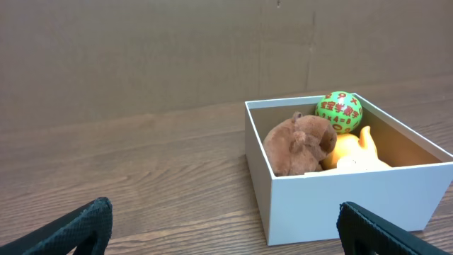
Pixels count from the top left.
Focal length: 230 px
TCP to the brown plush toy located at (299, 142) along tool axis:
0.18 m.
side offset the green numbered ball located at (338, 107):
Right 0.16 m.
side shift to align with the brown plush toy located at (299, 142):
Right 0.09 m.
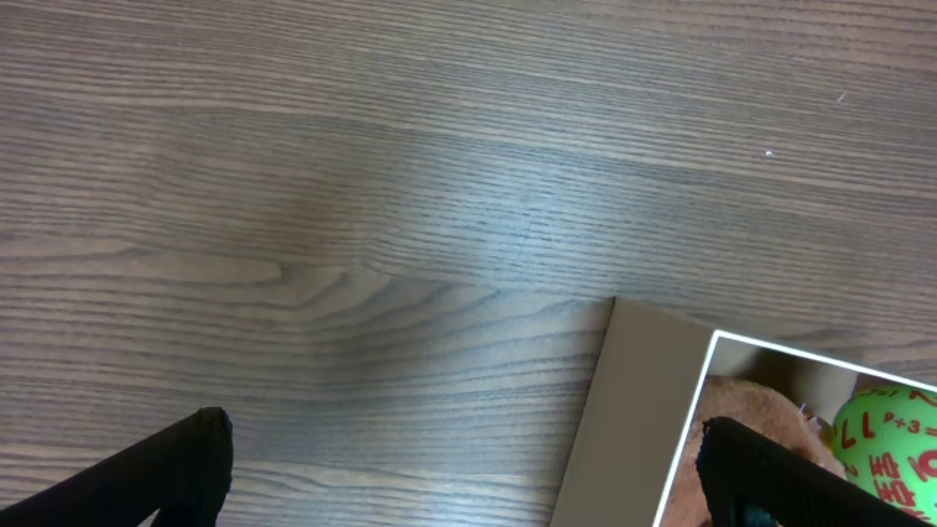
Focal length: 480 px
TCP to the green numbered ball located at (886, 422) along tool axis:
0.10 m.
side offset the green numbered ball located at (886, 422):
Right 0.20 m.
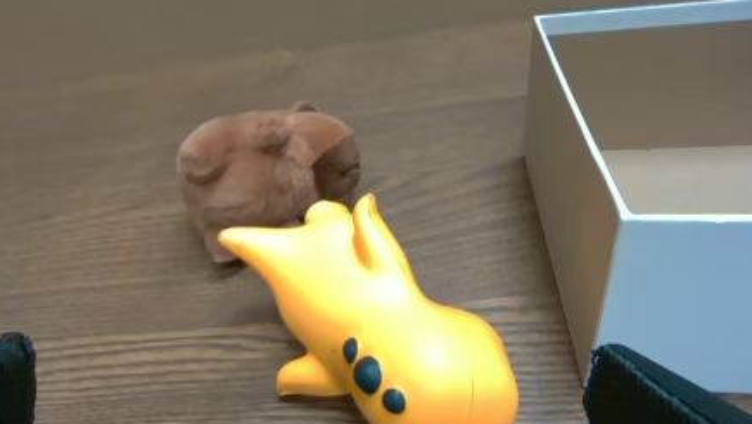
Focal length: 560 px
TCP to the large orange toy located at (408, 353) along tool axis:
0.08 m.
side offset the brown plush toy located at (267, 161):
Left 0.03 m.
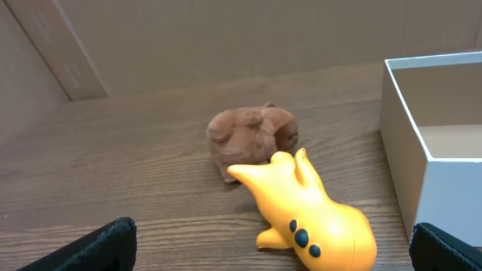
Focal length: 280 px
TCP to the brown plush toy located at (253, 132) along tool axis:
0.22 m.
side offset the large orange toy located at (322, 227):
Right 0.03 m.
